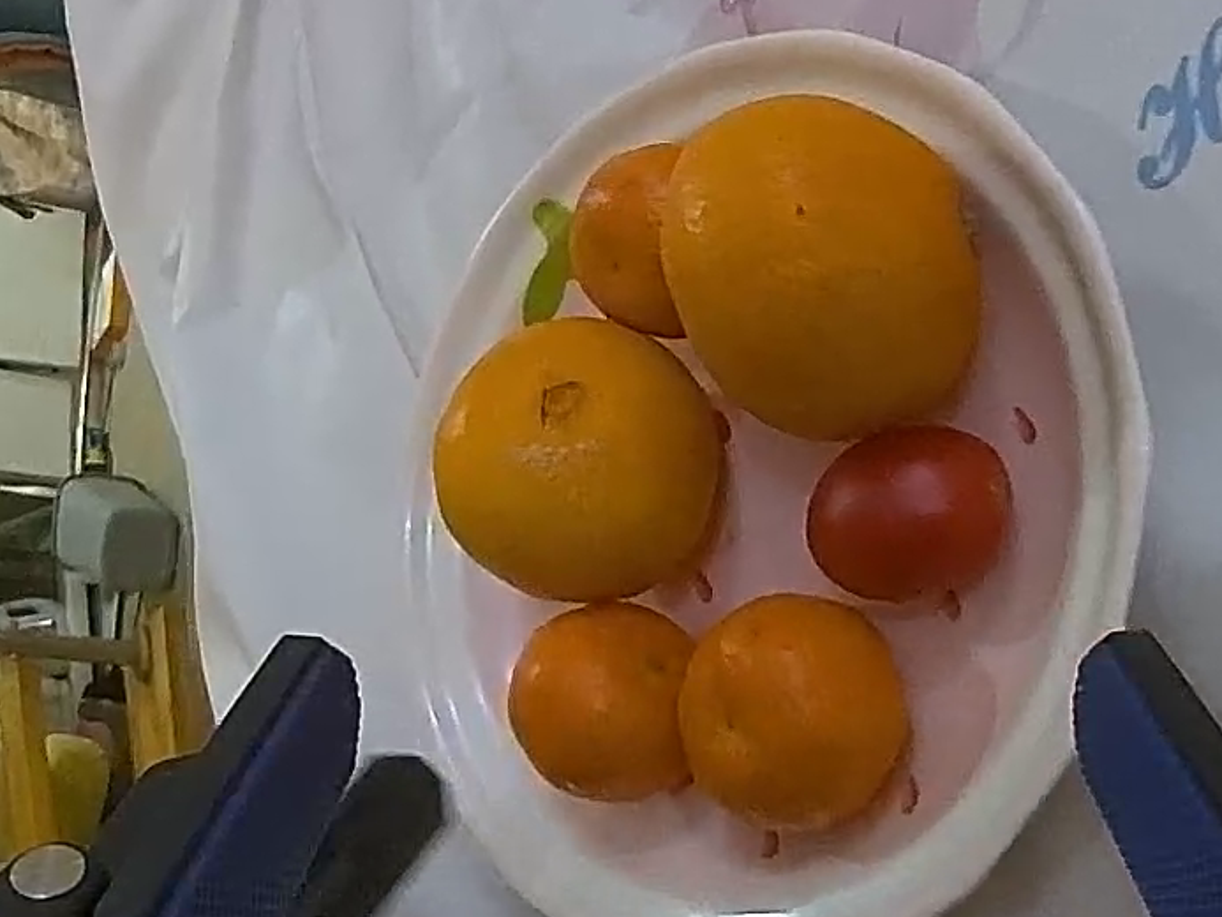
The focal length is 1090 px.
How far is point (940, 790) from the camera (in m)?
0.180
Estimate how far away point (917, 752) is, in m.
0.191
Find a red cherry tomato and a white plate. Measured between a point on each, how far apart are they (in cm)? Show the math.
Red cherry tomato: pixel (910, 512), depth ≈ 18.4 cm
White plate: pixel (674, 886), depth ≈ 20.9 cm
Offset in the image plane ≈ 9.4 cm
Depth offset = 20.9 − 18.4 = 2.5 cm
Distance = √(offset in the image plane² + depth offset²) = √(9.4² + 2.5²) = 9.7 cm
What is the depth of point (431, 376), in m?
0.284
